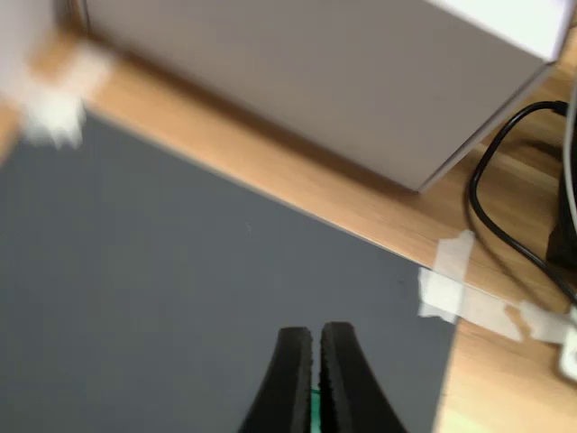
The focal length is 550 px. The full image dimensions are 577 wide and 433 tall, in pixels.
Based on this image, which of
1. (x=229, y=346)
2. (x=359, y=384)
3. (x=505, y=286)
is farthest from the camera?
(x=505, y=286)

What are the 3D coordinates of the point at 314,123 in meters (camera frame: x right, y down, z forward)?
(0.022, -0.081, 0.476)

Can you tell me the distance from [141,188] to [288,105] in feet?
0.468

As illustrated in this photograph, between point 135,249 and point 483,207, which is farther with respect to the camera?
point 483,207

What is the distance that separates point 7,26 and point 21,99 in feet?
0.195

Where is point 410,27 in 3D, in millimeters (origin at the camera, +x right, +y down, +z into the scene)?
(76, -118, 344)

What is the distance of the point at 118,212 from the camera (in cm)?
44.3

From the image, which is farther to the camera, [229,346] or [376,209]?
[376,209]

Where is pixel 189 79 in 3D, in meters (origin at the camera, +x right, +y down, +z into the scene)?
(-0.090, -0.124, 0.499)

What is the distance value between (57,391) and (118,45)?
299mm

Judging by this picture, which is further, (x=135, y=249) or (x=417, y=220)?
(x=417, y=220)

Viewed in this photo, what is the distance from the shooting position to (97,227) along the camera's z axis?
435mm

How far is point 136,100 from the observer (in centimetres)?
48.4

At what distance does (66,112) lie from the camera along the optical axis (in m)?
0.467

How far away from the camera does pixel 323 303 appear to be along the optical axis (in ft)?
1.457

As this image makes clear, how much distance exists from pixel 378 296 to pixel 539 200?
194mm

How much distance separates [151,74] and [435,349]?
342 millimetres

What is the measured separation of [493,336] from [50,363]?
34.7cm

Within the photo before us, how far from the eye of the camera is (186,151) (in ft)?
1.555

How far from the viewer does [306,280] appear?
44.9cm

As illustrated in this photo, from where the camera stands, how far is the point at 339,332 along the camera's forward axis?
16.2 centimetres

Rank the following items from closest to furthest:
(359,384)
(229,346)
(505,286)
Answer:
1. (359,384)
2. (229,346)
3. (505,286)

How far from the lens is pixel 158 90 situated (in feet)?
1.612
